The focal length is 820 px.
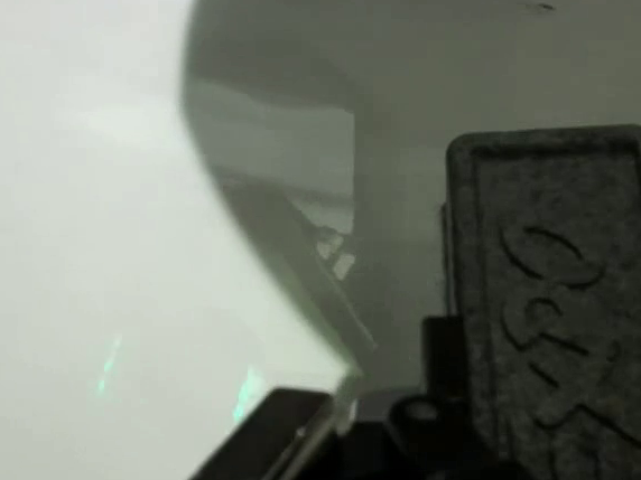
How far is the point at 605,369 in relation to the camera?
144 millimetres

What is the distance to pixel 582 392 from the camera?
14.2 cm

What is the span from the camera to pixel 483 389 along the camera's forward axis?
14.5 cm

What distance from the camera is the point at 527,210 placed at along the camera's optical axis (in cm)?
16.8

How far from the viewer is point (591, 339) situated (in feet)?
0.486

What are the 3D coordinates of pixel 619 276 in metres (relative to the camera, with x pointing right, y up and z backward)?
(0.059, -0.007, -0.156)

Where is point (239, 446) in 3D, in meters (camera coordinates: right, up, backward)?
(-0.011, -0.028, -0.114)

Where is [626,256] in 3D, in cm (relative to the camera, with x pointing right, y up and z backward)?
(6.1, -0.3, -15.8)

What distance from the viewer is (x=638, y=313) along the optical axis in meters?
0.150

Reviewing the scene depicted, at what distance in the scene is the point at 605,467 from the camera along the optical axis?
5.28 inches

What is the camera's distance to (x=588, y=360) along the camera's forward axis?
0.146 metres

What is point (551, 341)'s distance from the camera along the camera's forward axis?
150 mm

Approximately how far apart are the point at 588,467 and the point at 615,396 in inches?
0.56
